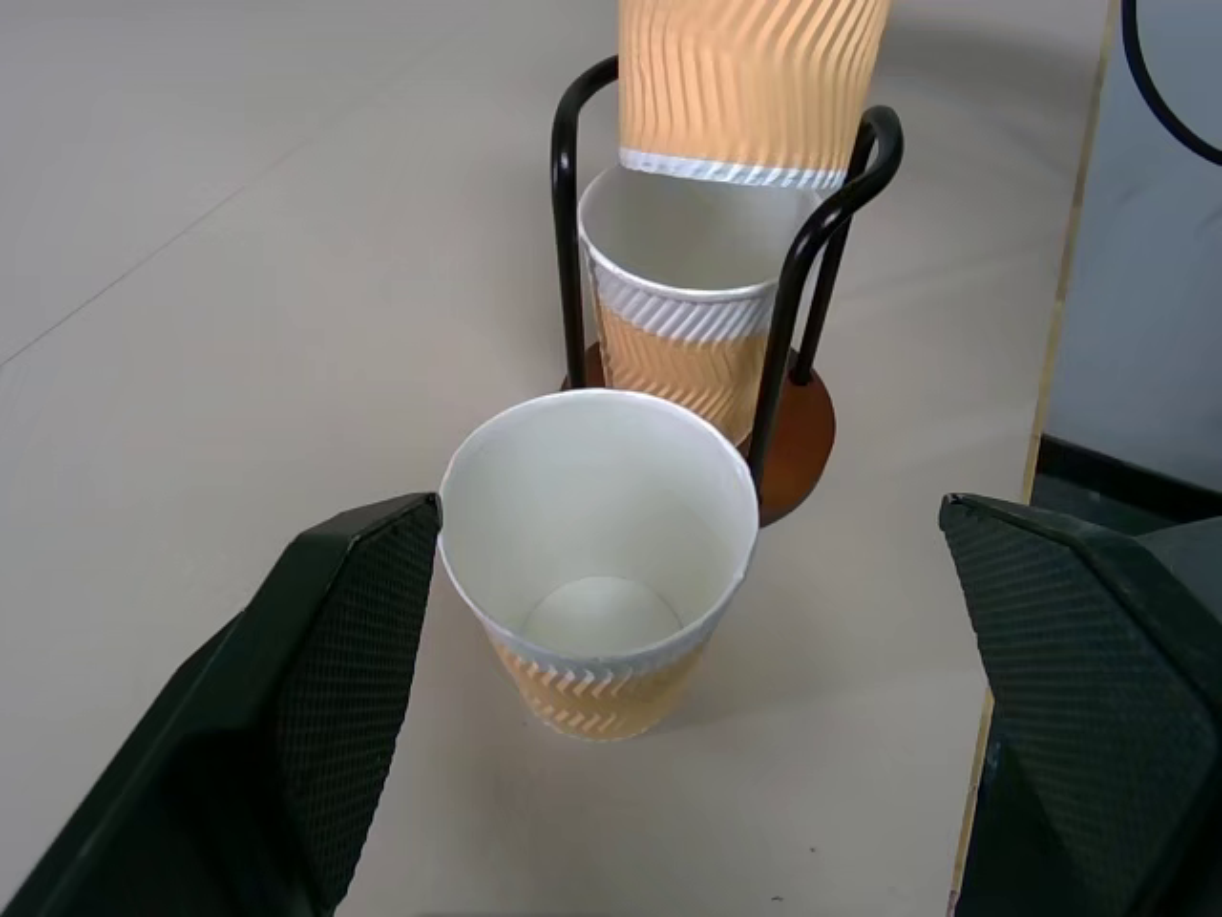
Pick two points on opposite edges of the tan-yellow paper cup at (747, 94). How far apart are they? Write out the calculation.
True size ≈ 5.7 cm
Edges: (621, 94), (865, 94)
Apparent size = 865 - 621 = 244 px
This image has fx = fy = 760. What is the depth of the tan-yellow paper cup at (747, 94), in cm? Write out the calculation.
Distance from the camera = focal length × true size / apparent size = 760 × 5.7 / 244 = 17.8 cm
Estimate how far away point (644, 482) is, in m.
0.208
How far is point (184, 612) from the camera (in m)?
0.253
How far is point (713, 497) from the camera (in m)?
0.193
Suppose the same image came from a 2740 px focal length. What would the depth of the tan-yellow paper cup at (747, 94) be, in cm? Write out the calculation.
Distance from the camera = focal length × true size / apparent size = 2740 × 5.7 / 244 = 64.0 cm
